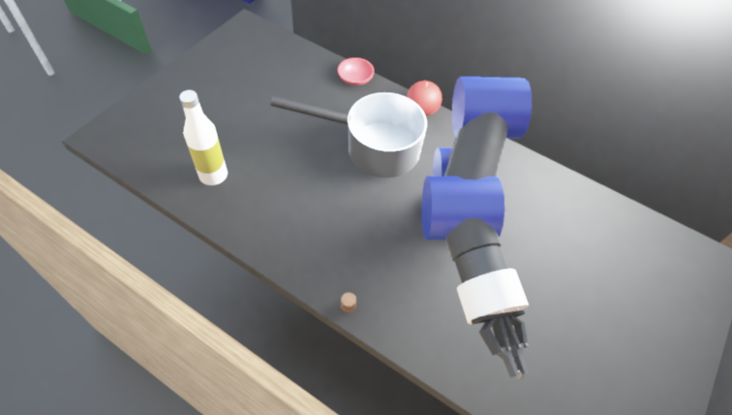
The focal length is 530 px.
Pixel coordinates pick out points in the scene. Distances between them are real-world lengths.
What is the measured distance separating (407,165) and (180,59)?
2.181 feet

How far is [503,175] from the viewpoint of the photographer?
1187mm

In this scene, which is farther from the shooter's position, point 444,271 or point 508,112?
point 444,271

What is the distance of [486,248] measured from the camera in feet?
2.330

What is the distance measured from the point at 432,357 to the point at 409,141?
1.668ft

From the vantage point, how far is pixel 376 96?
1185 millimetres

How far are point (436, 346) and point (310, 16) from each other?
45.38 inches

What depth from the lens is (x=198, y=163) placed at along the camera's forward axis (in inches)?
42.53

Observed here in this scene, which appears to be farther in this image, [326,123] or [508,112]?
[326,123]

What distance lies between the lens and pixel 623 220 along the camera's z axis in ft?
3.717

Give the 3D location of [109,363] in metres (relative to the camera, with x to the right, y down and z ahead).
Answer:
(-0.767, 0.466, 1.587)

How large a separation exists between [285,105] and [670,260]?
86.2 centimetres

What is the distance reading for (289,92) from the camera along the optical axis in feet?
4.283

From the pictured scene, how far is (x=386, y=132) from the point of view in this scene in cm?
124.0

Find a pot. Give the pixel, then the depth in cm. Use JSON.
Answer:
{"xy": [377, 130], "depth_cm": 124.2}

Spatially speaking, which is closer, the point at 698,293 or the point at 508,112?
the point at 508,112

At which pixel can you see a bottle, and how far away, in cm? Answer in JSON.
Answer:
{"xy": [202, 142], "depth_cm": 102.6}

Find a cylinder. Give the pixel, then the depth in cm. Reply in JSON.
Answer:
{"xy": [348, 302], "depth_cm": 97.0}

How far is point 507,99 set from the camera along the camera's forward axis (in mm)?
785

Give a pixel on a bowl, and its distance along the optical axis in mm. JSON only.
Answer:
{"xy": [355, 71], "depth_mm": 1354}

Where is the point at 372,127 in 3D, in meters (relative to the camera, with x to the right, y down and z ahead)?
(0.015, -0.189, 1.247)
